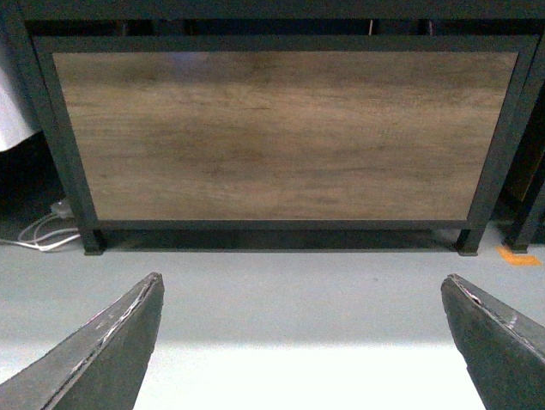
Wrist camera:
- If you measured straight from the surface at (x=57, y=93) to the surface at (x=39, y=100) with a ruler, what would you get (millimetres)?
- It comes to 49 millimeters.
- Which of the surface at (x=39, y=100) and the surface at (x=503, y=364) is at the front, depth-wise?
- Looks like the surface at (x=503, y=364).
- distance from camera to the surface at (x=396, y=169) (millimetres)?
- The surface at (x=396, y=169) sits about 767 millimeters away.
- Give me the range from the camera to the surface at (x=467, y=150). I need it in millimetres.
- That's 744 millimeters.
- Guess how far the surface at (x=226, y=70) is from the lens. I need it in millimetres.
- About 658 millimeters.
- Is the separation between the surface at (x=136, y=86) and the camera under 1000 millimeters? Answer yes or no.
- yes
